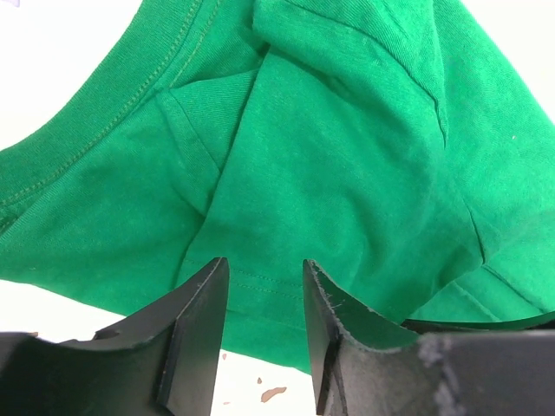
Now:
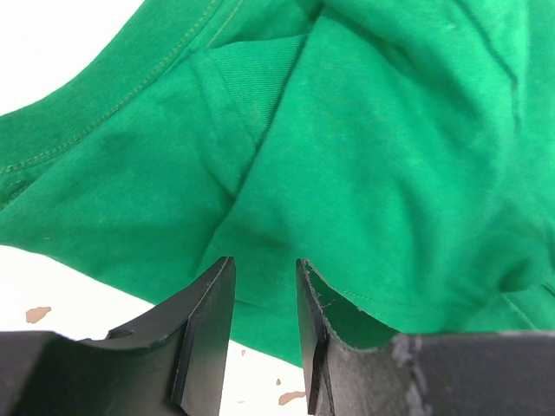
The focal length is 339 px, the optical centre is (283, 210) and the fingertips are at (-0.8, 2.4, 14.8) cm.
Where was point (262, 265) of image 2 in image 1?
[233, 272]
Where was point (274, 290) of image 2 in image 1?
[246, 294]
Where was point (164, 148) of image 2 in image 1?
[137, 178]
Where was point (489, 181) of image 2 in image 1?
[424, 186]
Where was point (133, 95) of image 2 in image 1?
[106, 133]
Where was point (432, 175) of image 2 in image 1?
[376, 183]
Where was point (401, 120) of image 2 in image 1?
[345, 138]
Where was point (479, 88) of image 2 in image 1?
[405, 110]
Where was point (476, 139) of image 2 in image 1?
[409, 151]
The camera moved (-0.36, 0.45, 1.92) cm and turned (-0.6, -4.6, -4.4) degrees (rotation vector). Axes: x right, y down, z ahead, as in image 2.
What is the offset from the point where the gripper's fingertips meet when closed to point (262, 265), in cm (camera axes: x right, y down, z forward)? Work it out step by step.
In image 1: (233, 272)
Lens distortion: small
Corrected for the turn = (233, 272) rotated by (0.6, 4.6, 4.4) degrees = (256, 265)
Disparity in x = 256 − 262 = -6 px, too small to triangulate
Estimated depth ≈ 16.4 cm
Right of the camera = (x − centre x) × depth ÷ focal length = (262 − 283) × 16.4 ÷ 339 = -1.0 cm
Down from the camera = (y − centre y) × depth ÷ focal length = (265 − 210) × 16.4 ÷ 339 = 2.7 cm
Offset = (right, down, depth) − fingertips = (-1.0, 2.7, 16.4) − (-0.8, 2.4, 14.8) = (-0.2, 0.3, 1.6) cm
Is that point where the fingertips would close? maybe
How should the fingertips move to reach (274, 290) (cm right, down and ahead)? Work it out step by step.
In image 1: (246, 294)
Lens distortion: small
Corrected for the turn = (246, 294) rotated by (0.6, 4.6, 4.4) degrees = (267, 288)
Disparity in x = 267 − 274 = -7 px, too small to triangulate
Estimated depth ≈ 17.0 cm
Right of the camera = (x − centre x) × depth ÷ focal length = (274 − 283) × 17.0 ÷ 339 = -0.5 cm
Down from the camera = (y − centre y) × depth ÷ focal length = (290 − 210) × 17.0 ÷ 339 = 4.0 cm
Offset = (right, down, depth) − fingertips = (-0.5, 4.0, 17.0) − (-0.8, 2.4, 14.8) = (0.3, 1.6, 2.2) cm
Is that point where the fingertips would close? no
